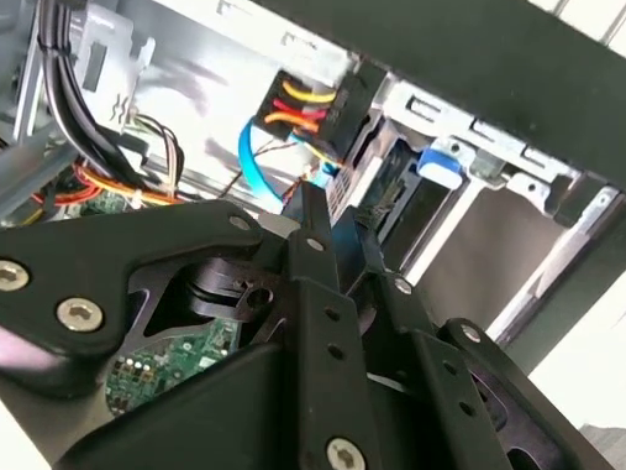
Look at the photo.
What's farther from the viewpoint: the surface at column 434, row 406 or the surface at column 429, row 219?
The surface at column 429, row 219
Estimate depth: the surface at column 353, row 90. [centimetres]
Roughly 15.4 centimetres
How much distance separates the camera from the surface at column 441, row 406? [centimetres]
Roughly 8.2 centimetres
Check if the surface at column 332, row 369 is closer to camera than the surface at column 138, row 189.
Yes
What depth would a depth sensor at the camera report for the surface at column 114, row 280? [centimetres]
Roughly 7.7 centimetres
